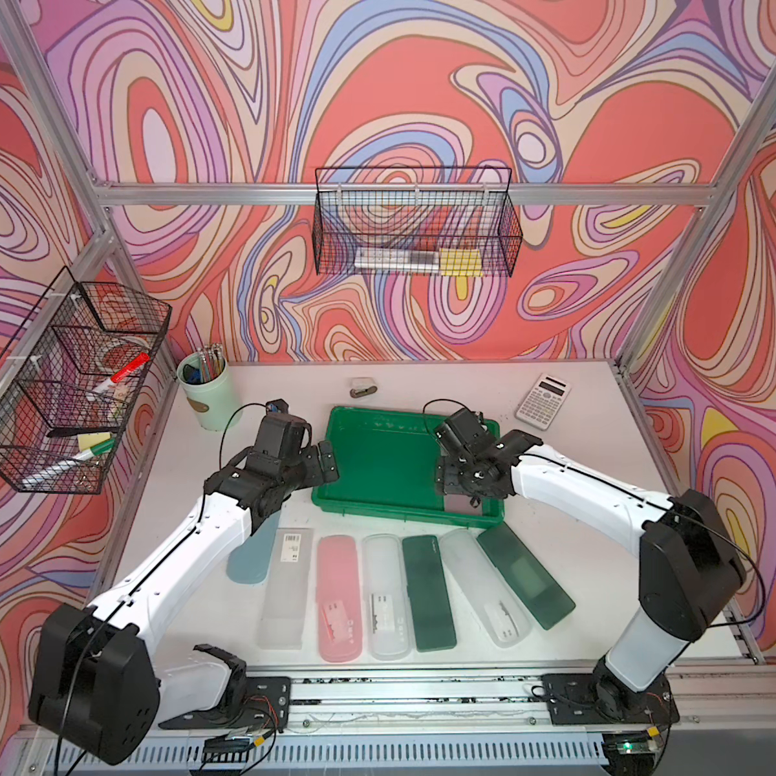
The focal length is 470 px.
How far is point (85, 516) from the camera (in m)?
0.90
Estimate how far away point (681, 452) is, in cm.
105.6
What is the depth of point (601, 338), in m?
1.23
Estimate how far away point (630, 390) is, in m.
1.23
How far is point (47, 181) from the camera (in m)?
0.81
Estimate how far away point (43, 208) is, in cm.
80.0
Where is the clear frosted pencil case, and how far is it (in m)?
(283, 621), 0.835 m
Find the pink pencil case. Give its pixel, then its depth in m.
(339, 557), 0.906 m
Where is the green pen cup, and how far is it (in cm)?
(206, 381), 99.7 cm
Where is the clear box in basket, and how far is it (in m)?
(425, 260), 0.838 m
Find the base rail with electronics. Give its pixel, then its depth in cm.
(414, 722), 73.9 cm
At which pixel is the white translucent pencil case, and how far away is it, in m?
(387, 630), 0.811 m
